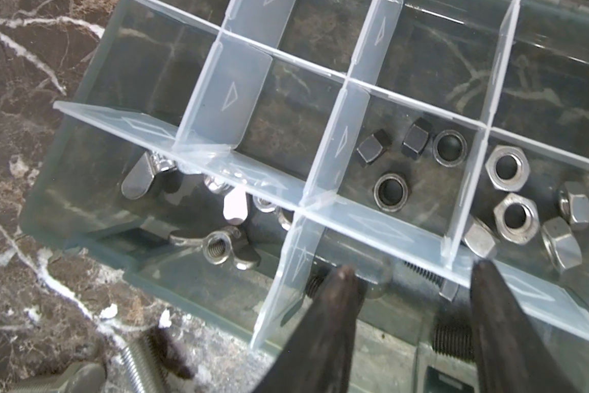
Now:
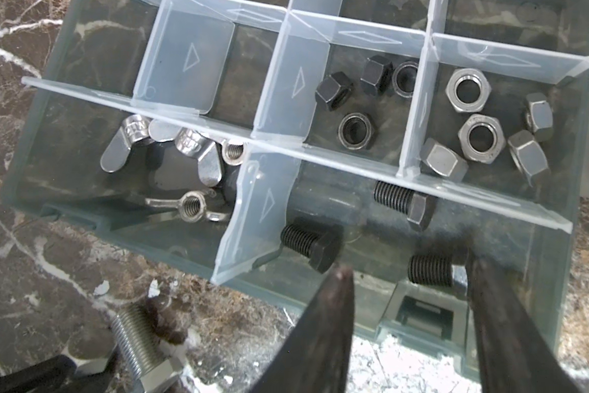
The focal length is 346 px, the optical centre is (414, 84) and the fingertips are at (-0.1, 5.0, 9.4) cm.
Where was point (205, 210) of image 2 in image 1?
[232, 255]
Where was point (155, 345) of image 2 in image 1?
[163, 378]
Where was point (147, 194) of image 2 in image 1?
[165, 221]
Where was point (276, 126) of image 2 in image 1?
[319, 188]
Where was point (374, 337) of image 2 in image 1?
out of view
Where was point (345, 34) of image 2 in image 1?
[394, 99]
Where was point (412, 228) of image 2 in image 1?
[438, 297]
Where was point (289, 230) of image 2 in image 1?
[312, 280]
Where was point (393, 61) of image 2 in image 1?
[435, 125]
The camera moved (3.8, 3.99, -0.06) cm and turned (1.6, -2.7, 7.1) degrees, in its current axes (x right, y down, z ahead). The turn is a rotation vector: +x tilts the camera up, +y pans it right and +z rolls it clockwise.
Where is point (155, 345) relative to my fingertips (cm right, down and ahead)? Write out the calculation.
Match in image 1: (163, 378)
Lens distortion: small
With the camera's turn undone = (163, 378) rotated by (-1.6, 2.7, -7.1) degrees = (219, 414)
Shift in y = 414 - 345 = 69 px
Pixels from centre = 414 - 84 = 330 px
Depth = (focal length × move down - pixels from centre × move ahead) / shift = (346 × 3.99 - 330 × (-0.06)) / 69 = (1380.54 - (-19.8)) / 69 = 1400.34 / 69 = 20.3 cm
Right of the camera ≈ -15.3 cm
Down from the camera ≈ 14.4 cm
From the fingertips = (right, down, depth) - fingertips = (-15.3, 14.4, 20.3) - (-0.1, 5.0, 9.4) = (-15.2, 9.4, 10.9) cm
Would closing now pinch that exact spot? no
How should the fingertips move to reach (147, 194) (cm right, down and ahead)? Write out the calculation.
Match in image 1: (165, 221)
Lens distortion: small
With the camera's turn undone = (165, 221) rotated by (-1.6, 2.7, -7.1) degrees = (205, 256)
Shift in y = 256 - 194 = 62 px
Pixels from centre = 256 - 84 = 172 px
Depth = (focal length × move down - pixels from centre × move ahead) / shift = (346 × 3.99 - 172 × (-0.06)) / 62 = (1380.54 - (-10.32)) / 62 = 1390.86 / 62 = 22.4 cm
Right of the camera ≈ -17.4 cm
Down from the camera ≈ 6.7 cm
From the fingertips = (right, down, depth) - fingertips = (-17.4, 6.7, 22.4) - (-0.1, 5.0, 9.4) = (-17.3, 1.7, 13.0) cm
Would closing now pinch that exact spot? no
